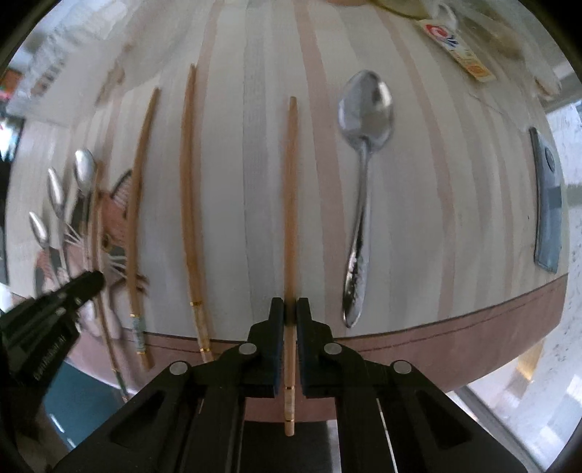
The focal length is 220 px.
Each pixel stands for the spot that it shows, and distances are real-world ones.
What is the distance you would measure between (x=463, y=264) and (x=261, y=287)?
14.0cm

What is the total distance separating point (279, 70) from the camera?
122mm

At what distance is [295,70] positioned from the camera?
0.398ft

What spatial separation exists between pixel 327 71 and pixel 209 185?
113mm

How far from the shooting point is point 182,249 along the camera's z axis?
0.129m

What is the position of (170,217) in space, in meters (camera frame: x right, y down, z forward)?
(-0.077, -0.018, 0.129)

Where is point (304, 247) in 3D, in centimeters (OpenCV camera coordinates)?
(0.8, 0.1, 12.7)

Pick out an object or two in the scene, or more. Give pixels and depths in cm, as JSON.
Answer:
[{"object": "steel spoon", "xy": [366, 120], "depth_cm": 11.8}, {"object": "striped cloth", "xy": [418, 204], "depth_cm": 12.4}]

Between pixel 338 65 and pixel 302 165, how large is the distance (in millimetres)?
87

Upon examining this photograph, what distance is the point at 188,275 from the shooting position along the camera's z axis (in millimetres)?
126

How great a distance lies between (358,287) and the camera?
0.409 feet

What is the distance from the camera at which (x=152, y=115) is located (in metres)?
0.127

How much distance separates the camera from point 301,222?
0.415 feet

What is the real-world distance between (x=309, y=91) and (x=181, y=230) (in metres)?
0.122

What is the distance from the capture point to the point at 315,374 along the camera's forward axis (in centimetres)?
6.6
